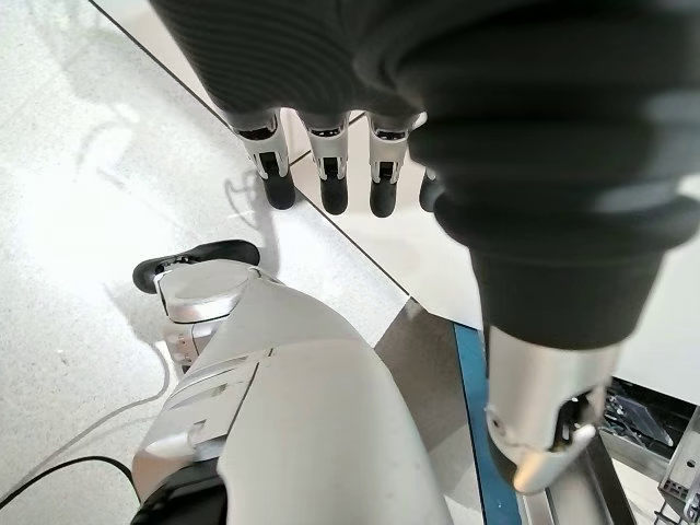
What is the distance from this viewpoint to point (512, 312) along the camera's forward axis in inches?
2.79

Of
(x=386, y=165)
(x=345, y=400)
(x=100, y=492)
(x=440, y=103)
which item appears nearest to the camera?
(x=440, y=103)

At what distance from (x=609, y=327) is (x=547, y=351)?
12 mm

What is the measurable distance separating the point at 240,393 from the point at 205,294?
0.666 feet

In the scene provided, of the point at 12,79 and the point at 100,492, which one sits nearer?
the point at 12,79

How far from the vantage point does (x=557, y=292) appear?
0.063 metres

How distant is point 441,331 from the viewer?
0.930m

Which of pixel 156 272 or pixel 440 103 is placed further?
pixel 156 272

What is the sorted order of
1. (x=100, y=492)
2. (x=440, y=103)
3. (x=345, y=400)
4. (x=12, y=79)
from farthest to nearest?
(x=100, y=492), (x=12, y=79), (x=345, y=400), (x=440, y=103)

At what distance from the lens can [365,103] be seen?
0.090 m

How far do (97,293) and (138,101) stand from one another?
31.7cm

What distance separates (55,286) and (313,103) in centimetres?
63.4

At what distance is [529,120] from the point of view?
1.96 inches

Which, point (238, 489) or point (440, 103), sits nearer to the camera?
point (440, 103)

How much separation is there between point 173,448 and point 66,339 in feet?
1.914

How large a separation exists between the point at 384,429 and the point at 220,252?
1.809ft

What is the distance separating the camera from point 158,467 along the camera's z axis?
4.50 inches

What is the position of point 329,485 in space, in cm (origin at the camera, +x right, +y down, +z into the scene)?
(-0.7, 5.3, 9.0)

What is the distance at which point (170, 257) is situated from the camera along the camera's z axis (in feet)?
1.921

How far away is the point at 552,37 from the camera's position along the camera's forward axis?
4.3 centimetres

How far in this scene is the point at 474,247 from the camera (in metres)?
0.068

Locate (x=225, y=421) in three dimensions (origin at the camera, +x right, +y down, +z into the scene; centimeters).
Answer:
(-4.4, 4.7, 11.5)

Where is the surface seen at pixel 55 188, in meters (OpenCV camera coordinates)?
(-0.457, -0.141, 0.517)
